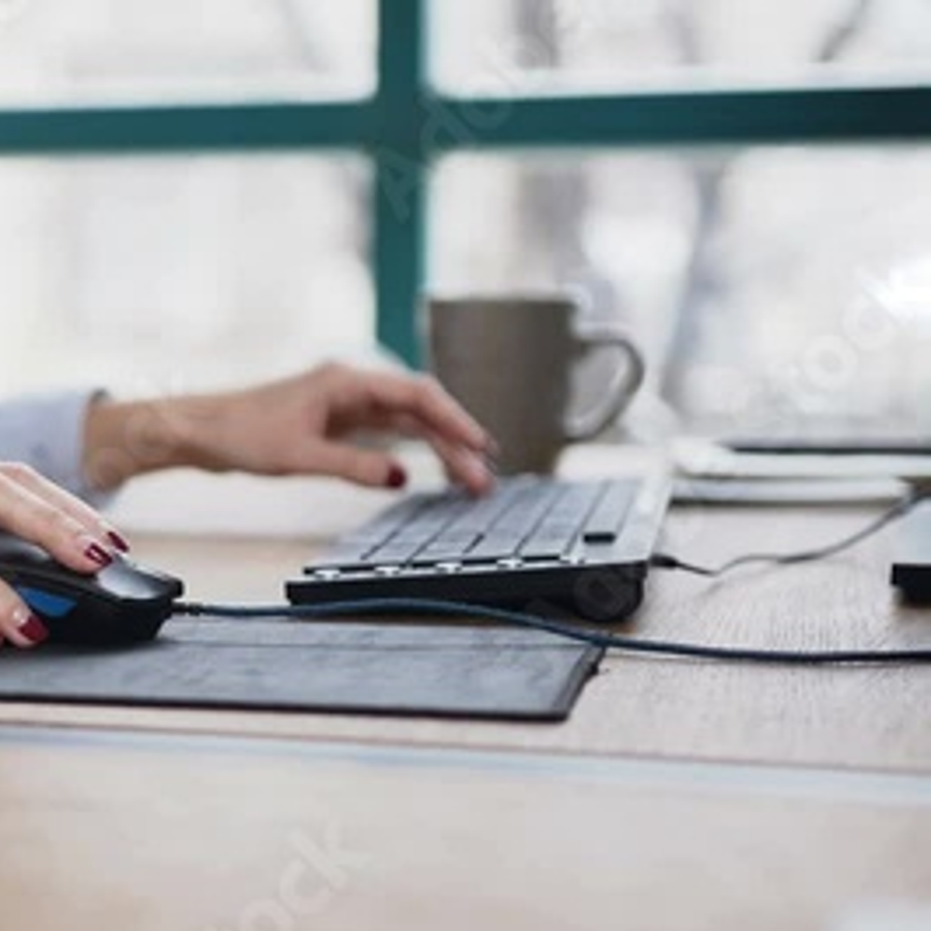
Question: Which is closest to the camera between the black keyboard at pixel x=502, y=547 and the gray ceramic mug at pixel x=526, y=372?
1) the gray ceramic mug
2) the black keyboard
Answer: 2

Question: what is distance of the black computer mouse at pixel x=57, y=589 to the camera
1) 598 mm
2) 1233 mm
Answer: 2

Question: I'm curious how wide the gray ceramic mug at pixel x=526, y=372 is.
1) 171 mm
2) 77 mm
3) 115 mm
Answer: 3

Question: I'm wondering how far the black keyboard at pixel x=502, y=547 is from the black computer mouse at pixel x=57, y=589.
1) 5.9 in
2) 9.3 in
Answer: 2

